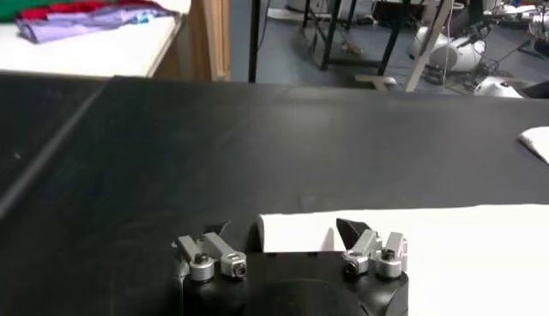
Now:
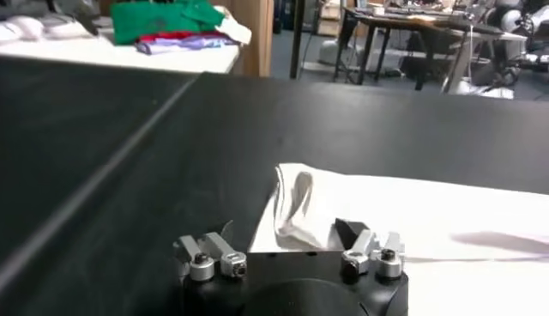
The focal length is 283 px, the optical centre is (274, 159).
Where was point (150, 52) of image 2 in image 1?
[37, 40]
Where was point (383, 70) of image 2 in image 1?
[355, 18]
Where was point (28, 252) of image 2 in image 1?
out of view
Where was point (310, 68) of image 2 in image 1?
[276, 16]
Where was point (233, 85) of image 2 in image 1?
[154, 103]
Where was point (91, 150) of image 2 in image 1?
out of view
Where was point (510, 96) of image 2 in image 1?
[482, 48]
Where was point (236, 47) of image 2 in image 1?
[172, 19]
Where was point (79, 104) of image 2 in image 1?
out of view
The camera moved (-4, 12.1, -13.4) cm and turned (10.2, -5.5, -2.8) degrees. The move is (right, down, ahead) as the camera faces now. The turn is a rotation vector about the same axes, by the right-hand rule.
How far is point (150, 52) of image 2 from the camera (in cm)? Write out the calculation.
In image 1: (37, 40)
Lens distortion: small
Without the rotation = (37, 40) rotated by (-10.2, 5.5, 2.8) degrees = (95, 92)
Parallax in x = 95 − 150 = -55 px
Pixels from centre = 95 − 274 = -179 px
Depth = (focal length × move right − pixels from centre × move ahead) / parallax = (283 × (-4) − (-179) × (-13.4)) / (-55) = (-1132 − 2398.6) / (-55) = -3530.6 / (-55) = 64.2 cm
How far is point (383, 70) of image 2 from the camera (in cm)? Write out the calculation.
In image 1: (355, 18)
Lens distortion: small
Without the rotation = (355, 18) rotated by (-10.2, 5.5, 2.8) degrees = (384, 77)
Parallax in y = 77 − 70 = 7 px, too small to triangulate
Depth ≈ 359.1 cm
